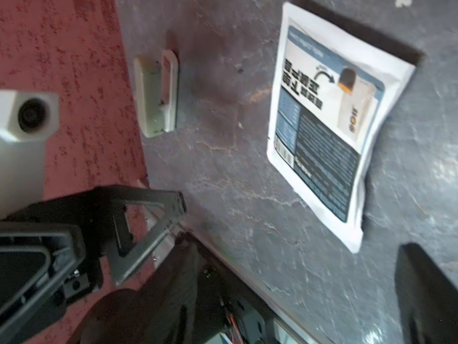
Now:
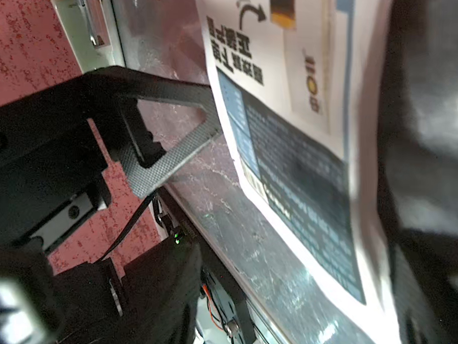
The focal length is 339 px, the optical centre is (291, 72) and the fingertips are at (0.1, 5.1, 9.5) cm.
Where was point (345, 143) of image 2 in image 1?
[362, 150]
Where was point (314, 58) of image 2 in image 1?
[357, 110]
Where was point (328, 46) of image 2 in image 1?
[365, 109]
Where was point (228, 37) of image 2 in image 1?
[302, 78]
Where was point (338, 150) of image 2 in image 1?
[358, 151]
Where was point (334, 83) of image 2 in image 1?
[363, 126]
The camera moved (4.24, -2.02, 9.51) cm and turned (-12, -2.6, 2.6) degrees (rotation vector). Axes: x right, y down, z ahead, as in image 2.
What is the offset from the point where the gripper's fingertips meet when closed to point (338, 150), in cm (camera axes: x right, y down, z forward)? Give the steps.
Same point in image 1: (358, 151)
Lens distortion: small, but non-square pixels can throw off triangulation
Estimated depth ≈ 8.5 cm
Right of the camera ≈ 1.2 cm
Down from the camera ≈ 1.8 cm
Offset = (right, down, depth) − fingertips = (1.2, 1.8, 8.5) − (0.1, 5.1, 9.5) = (1.1, -3.3, -1.0) cm
Is that point where the fingertips would close? no
